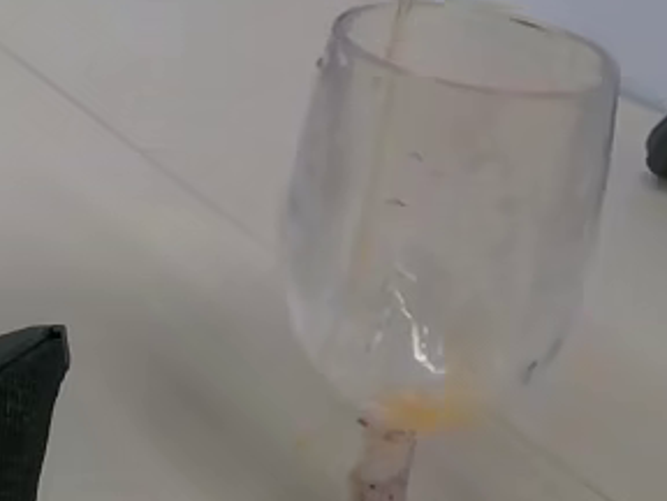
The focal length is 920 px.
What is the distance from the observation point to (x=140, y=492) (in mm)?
293

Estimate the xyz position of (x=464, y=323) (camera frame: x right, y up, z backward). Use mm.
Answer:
(28, -16, -197)

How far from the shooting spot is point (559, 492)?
33.7cm

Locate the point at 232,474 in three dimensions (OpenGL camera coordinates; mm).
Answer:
(-35, -77, -309)

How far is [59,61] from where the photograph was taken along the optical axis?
611 mm

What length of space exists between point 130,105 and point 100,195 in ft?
0.40

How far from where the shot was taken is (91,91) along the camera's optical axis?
57.3 cm

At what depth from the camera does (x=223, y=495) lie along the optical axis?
30.0 centimetres

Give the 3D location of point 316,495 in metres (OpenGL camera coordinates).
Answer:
(-0.006, -0.084, -0.309)

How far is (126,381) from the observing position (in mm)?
338

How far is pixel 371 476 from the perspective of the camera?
0.25m

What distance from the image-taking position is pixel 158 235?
436 mm

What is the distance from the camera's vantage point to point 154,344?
361 mm
